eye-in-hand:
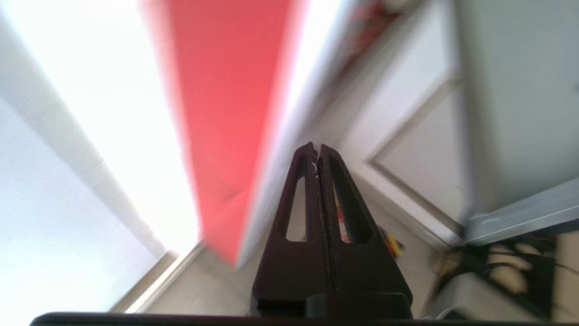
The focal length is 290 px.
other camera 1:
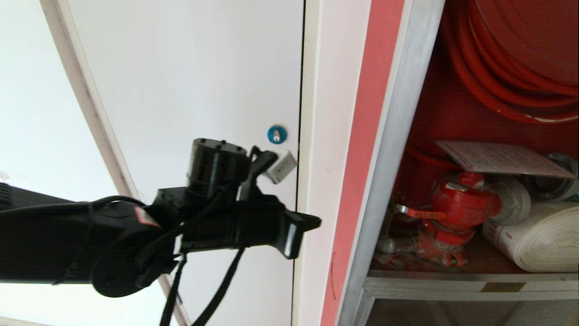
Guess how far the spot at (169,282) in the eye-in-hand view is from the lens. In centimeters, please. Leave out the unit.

97.5

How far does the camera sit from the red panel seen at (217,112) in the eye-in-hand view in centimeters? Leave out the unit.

36.4

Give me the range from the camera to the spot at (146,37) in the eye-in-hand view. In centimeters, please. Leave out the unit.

31.4

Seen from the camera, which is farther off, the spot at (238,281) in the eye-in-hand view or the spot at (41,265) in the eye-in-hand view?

spot at (238,281) in the eye-in-hand view

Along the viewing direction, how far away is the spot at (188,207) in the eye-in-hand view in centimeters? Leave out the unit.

73.2

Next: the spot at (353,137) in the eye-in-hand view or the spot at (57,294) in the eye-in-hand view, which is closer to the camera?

spot at (57,294) in the eye-in-hand view

